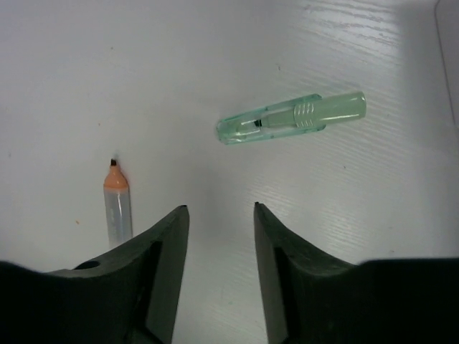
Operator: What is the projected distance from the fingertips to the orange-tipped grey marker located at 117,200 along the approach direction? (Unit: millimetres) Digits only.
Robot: 73
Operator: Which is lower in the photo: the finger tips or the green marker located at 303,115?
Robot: the finger tips
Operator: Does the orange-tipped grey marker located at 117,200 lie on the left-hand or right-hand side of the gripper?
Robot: left
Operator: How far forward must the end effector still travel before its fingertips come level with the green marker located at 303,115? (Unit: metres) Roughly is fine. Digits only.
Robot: 0.09
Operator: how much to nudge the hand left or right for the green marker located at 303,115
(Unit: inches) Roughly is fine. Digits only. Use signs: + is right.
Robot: 2
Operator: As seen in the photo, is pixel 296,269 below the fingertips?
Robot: yes
